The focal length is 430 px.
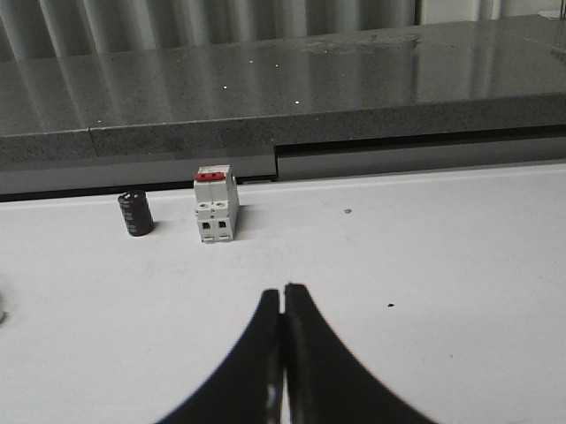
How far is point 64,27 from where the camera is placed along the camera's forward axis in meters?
1.11

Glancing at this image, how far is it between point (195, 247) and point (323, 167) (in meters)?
0.23

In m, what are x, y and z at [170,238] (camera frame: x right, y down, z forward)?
(-0.138, 0.043, 0.514)

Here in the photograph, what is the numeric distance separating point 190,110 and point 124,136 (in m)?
0.10

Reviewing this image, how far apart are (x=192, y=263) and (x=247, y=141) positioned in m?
0.19

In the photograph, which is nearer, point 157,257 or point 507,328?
point 507,328

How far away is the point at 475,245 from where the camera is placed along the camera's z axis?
1.500ft

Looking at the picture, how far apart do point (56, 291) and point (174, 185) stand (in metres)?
0.23

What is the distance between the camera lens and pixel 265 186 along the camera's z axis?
621mm

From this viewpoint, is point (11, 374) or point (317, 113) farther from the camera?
point (317, 113)

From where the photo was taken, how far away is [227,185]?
0.50m

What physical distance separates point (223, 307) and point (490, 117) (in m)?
0.42

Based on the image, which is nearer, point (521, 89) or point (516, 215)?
point (516, 215)

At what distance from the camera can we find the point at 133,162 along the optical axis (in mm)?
595

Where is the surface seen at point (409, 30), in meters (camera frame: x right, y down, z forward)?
(0.328, -0.457, 1.157)

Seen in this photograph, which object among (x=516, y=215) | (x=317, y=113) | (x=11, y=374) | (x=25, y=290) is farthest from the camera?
(x=317, y=113)

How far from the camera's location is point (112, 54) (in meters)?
1.16

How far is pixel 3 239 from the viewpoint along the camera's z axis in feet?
1.74

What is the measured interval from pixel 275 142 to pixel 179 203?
0.508ft

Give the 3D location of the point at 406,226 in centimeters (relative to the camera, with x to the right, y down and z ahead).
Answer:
(13.8, 2.7, 49.9)

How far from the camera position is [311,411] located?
6.4 cm

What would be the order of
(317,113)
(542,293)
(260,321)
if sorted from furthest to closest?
(317,113), (542,293), (260,321)

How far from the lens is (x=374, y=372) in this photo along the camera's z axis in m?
0.32
